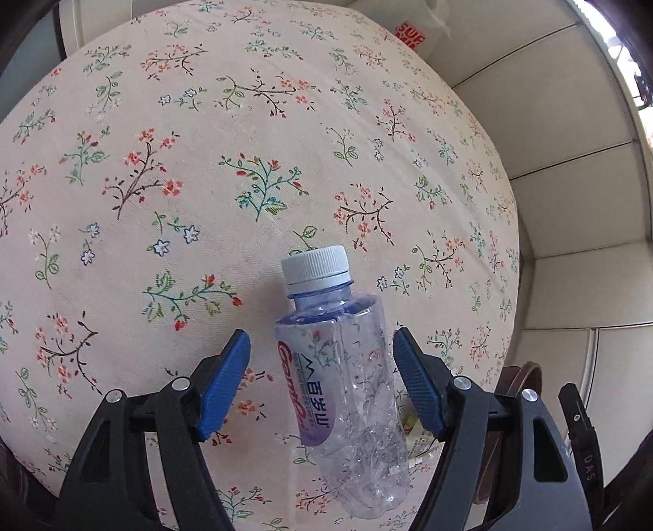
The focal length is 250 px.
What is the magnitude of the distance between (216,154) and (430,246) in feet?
0.60

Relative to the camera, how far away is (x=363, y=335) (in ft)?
0.33

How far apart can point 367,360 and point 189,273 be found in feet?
0.33

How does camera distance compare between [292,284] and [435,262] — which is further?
[435,262]

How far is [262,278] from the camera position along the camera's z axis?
13.9 centimetres

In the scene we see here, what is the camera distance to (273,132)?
5.93 inches

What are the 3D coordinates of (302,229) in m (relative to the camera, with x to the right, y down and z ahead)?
(-0.012, -0.025, 0.153)

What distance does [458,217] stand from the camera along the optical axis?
23.1 centimetres

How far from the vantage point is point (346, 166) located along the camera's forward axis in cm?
17.4

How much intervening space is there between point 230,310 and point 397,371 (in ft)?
0.42

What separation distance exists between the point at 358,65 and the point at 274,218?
20.7cm

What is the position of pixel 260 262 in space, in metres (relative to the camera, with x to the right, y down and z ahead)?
(-0.035, -0.004, 0.140)

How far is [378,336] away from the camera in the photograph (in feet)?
0.34

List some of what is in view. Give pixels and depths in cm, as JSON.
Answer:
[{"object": "floral cloth", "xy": [204, 163], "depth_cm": 12.9}]

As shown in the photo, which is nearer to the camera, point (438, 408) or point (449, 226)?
point (438, 408)

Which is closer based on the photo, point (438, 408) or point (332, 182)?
point (438, 408)

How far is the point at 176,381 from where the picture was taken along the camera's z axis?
70 millimetres

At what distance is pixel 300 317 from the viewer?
0.334 ft
